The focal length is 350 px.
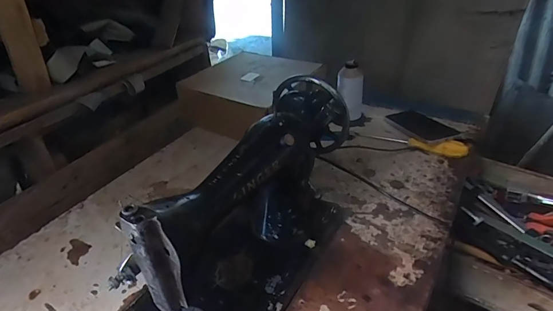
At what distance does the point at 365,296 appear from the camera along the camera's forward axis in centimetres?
44.8

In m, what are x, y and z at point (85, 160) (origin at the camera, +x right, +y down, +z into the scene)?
(-0.403, 0.010, 0.730)

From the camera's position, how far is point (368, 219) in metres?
0.558

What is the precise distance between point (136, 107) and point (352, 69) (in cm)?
78.8

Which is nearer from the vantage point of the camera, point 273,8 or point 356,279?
point 356,279

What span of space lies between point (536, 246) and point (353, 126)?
39.5 centimetres

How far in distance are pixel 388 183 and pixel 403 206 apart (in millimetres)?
64

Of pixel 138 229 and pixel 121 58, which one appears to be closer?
pixel 138 229

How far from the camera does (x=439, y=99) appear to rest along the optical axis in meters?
1.051

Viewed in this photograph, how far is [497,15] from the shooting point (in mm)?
794

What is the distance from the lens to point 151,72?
2.749ft

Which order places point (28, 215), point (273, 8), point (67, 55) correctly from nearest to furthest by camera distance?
point (28, 215) < point (67, 55) < point (273, 8)

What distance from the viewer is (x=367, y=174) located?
658 millimetres

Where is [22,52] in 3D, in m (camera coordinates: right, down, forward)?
(-0.449, -0.183, 0.614)

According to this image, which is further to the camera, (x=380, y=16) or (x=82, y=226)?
(x=380, y=16)

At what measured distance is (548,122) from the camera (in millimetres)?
1446

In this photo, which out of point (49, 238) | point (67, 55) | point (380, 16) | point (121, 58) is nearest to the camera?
point (49, 238)

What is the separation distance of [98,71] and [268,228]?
51.3 cm

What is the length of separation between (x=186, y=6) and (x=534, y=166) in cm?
140.2

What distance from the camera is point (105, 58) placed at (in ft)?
2.531

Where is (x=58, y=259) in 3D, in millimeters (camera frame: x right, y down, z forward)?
(-327, 156, 522)

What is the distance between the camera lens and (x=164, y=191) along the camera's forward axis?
2.125 ft

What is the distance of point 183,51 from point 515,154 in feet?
4.543
